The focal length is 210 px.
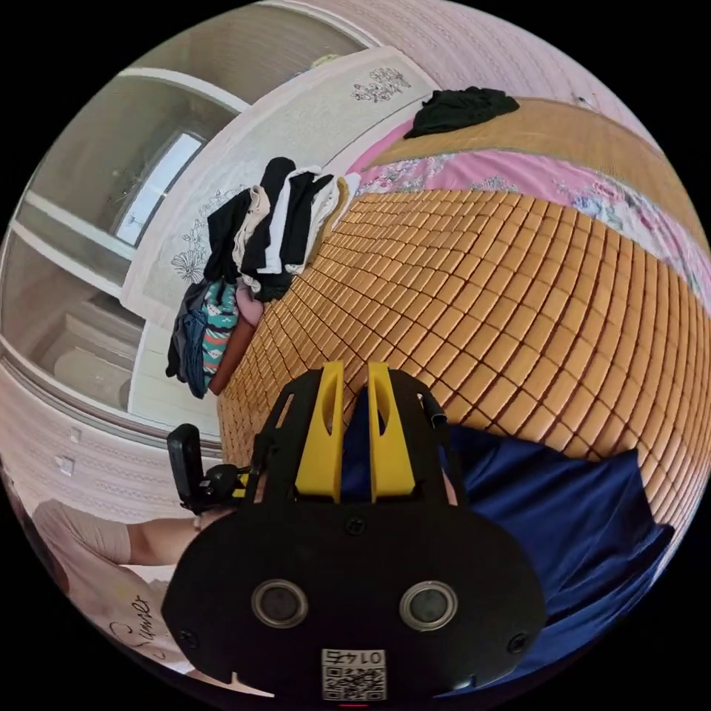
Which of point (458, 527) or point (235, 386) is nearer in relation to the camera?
point (458, 527)

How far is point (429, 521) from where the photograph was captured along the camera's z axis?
4.3cm

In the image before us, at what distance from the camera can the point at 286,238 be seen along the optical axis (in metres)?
0.41

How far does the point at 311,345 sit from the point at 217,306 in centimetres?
30.8

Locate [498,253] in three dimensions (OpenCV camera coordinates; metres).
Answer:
(0.170, -0.130, 0.192)

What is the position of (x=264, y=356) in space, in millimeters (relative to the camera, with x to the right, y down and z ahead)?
(-214, -14, 460)

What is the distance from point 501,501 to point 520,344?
0.14 m

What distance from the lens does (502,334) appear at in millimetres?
171

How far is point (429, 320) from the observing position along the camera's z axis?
0.23 metres

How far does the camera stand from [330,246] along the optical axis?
1.482 feet

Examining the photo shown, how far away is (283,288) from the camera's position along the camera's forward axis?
496 millimetres

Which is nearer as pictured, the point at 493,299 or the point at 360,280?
the point at 493,299

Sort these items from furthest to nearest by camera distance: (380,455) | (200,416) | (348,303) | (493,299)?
(200,416)
(348,303)
(493,299)
(380,455)

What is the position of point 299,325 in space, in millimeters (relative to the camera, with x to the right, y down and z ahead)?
(-114, -75, 407)

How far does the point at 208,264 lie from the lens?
431mm

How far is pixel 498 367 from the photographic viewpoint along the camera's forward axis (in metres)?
0.17

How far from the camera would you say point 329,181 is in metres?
0.41

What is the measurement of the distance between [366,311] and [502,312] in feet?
0.59

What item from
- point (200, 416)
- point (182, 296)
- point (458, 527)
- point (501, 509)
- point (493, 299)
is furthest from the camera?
point (200, 416)

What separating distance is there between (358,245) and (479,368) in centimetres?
33.8

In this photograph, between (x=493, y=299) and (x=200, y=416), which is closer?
(x=493, y=299)

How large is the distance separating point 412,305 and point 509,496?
22.5 centimetres

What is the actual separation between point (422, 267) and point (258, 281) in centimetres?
45.5
